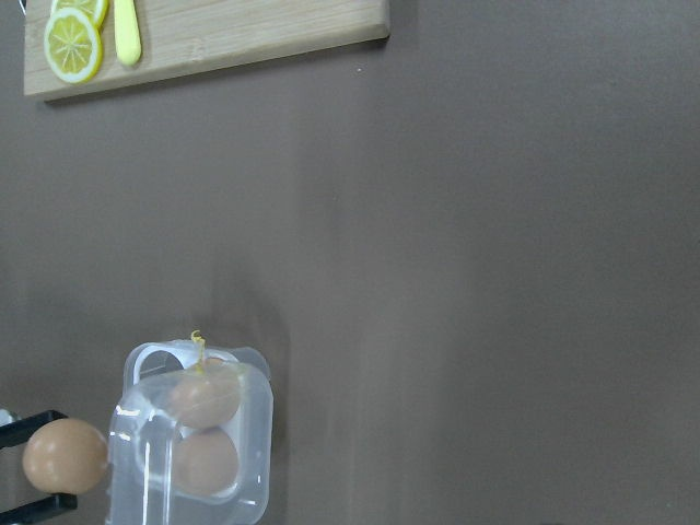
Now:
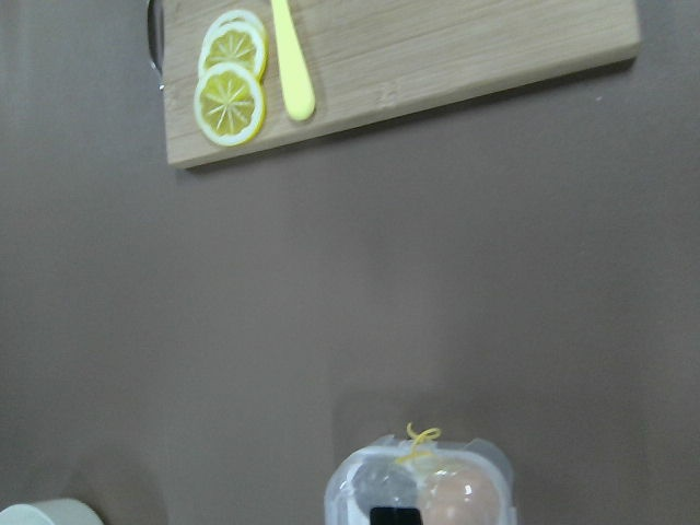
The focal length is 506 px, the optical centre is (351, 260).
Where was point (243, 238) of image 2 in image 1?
[84, 168]
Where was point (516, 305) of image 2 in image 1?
[283, 239]
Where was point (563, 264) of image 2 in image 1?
[320, 206]
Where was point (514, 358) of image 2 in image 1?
[278, 282]
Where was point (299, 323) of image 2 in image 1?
[122, 245]
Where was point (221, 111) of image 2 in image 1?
[66, 50]
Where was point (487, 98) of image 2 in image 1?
[279, 62]
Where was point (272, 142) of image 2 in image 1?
[108, 84]
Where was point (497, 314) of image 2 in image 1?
[269, 245]
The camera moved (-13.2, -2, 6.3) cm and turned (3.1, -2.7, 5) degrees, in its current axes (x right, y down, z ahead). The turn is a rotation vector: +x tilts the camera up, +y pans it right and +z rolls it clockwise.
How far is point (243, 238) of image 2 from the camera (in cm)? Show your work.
In image 1: (84, 168)
Lens distortion: small
Without the rotation = (84, 168) rotated by (-3.1, 2.7, -5) degrees = (110, 220)
Disparity in x = 110 - 243 = -133 px
Pixels from centre = 110 - 351 = -241 px
Depth = (focal length · move right - pixels from centre · move ahead) / disparity = (506 · (-13.2) - (-241) · 6.3) / (-133) = (-6679.2 - (-1518.3)) / (-133) = -5160.9 / (-133) = 38.8 cm
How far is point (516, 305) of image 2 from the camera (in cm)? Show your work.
In image 1: (283, 239)
Lens distortion: small
Without the rotation = (283, 239) rotated by (-3.1, 2.7, -5) degrees = (307, 271)
Disparity in x = 307 - 516 = -209 px
Pixels from centre = 307 - 351 = -44 px
Depth = (focal length · move right - pixels from centre · move ahead) / disparity = (506 · (-13.2) - (-44) · 6.3) / (-209) = (-6679.2 - (-277.2)) / (-209) = -6402 / (-209) = 30.6 cm
